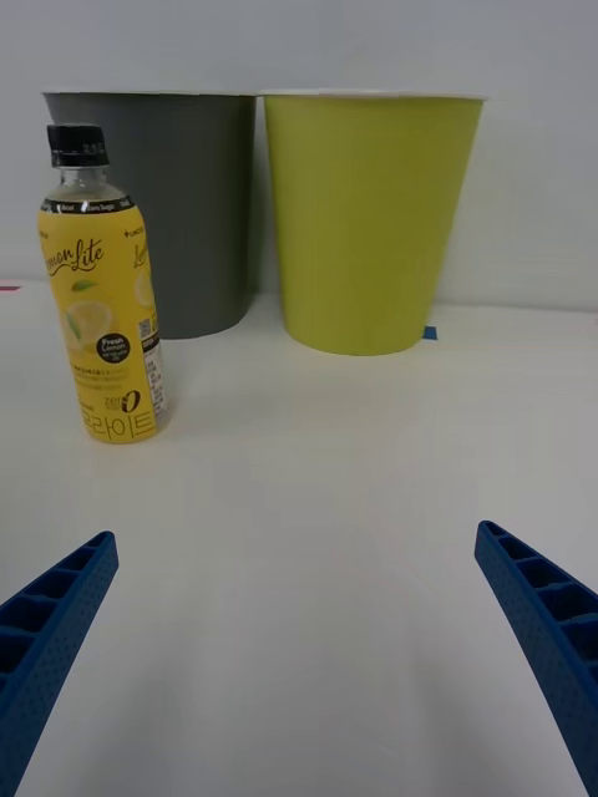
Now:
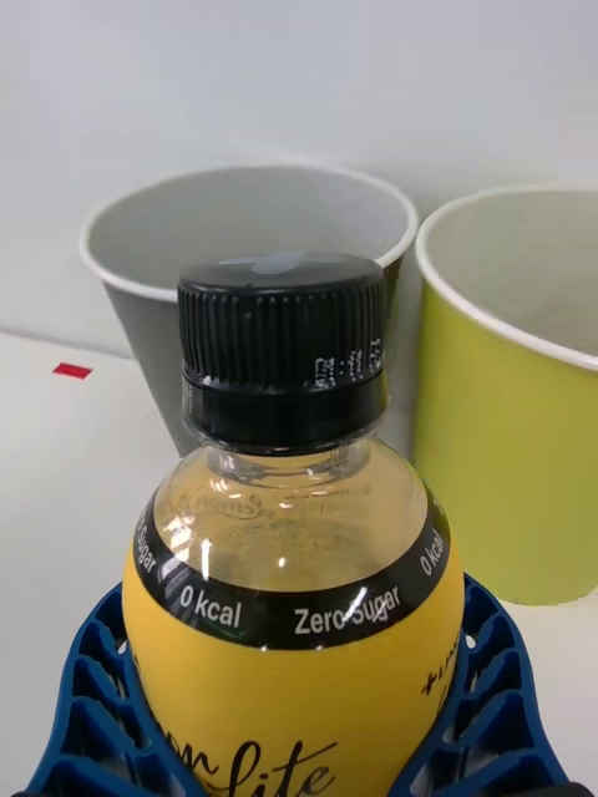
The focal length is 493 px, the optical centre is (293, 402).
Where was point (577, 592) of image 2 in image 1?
[393, 335]
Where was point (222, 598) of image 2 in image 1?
moved
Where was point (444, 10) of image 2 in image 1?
out of view
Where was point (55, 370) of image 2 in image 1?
out of view
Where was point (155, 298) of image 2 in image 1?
[97, 92]
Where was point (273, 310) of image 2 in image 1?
moved
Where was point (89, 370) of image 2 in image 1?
[17, 285]
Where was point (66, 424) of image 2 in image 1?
[0, 307]
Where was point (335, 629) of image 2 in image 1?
moved
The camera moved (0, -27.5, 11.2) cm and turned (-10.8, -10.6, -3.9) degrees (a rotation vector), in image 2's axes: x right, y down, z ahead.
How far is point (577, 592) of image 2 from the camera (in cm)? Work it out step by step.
Same point in image 1: (393, 335)
Lens distortion: small
Corrected for the turn = (393, 335) rotated by (10.8, 10.6, 3.9) degrees = (508, 240)
Disparity in y = 240 − 592 = -352 px
Pixels from centre = 240 − 402 = -162 px
Depth = (focal length × move down − pixels from centre × move ahead) ÷ disparity = (493 × (-27.5) − (-162) × 11.2) ÷ (-352) = (-13557.5 − (-1814.4)) ÷ (-352) = -11743.1 ÷ (-352) = 33.4 cm
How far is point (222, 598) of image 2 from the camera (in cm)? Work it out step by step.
Same point in image 1: it moved, so can't triangulate
Depth by eye ≈ 7.8 cm
